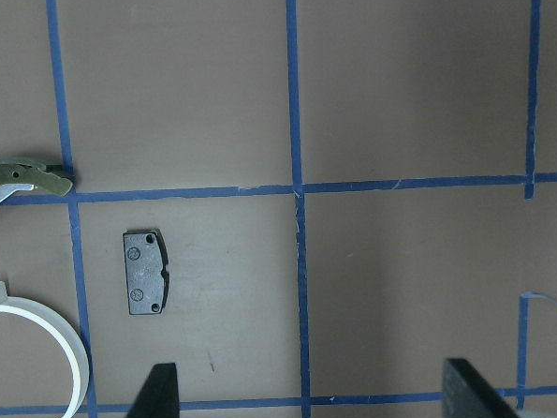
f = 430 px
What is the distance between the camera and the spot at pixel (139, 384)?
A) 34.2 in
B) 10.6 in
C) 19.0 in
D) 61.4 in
C) 19.0 in
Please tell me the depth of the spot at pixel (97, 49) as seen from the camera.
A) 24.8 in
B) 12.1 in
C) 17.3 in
C) 17.3 in
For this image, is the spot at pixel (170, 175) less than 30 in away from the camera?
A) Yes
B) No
A) Yes
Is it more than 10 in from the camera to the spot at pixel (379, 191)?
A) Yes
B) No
A) Yes
